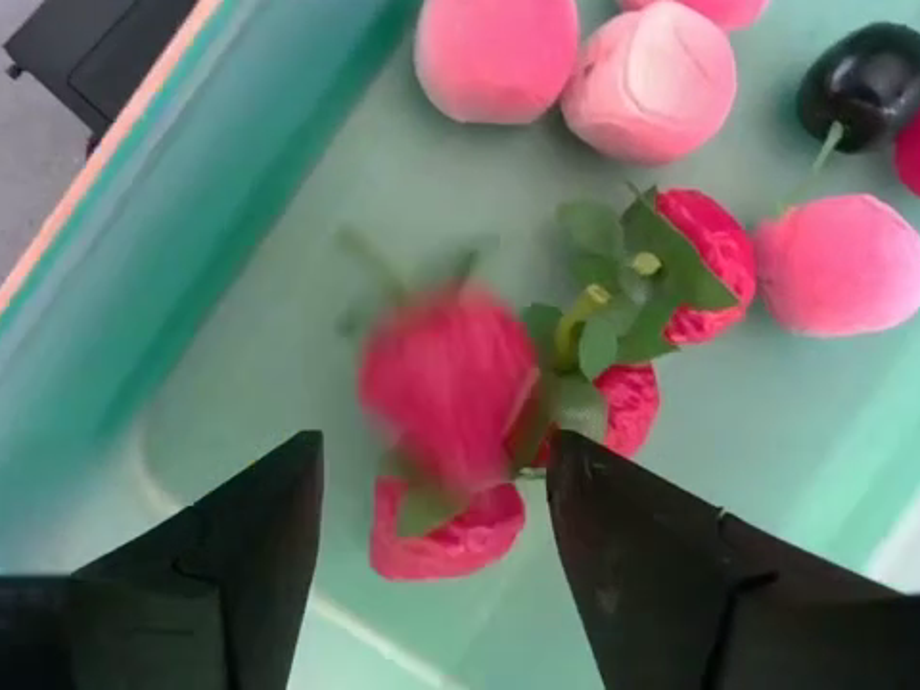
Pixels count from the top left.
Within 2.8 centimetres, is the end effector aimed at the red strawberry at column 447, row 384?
Yes.
